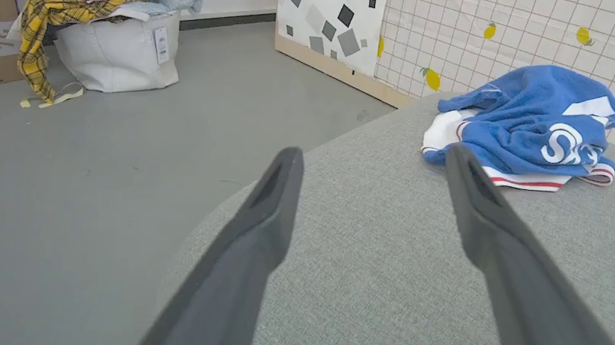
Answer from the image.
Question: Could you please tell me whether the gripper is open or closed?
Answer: The gripper is open.

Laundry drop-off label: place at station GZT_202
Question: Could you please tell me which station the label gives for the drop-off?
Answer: The label gives station GZT_202.

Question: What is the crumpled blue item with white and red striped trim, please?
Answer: A piece of clothing

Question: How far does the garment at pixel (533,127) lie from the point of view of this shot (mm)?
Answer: 327

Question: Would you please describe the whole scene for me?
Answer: Two dark gripper fingers reach out over a grey, fabric-like surface with a rumpled blue and white garment on its right side. Beyond it is a grey floor with a white bag-like container at the upper left, with a yellow checked cloth hanging beside it. At the back are a panel with grey diamond shapes and a white grid pattern with yellow fruit.

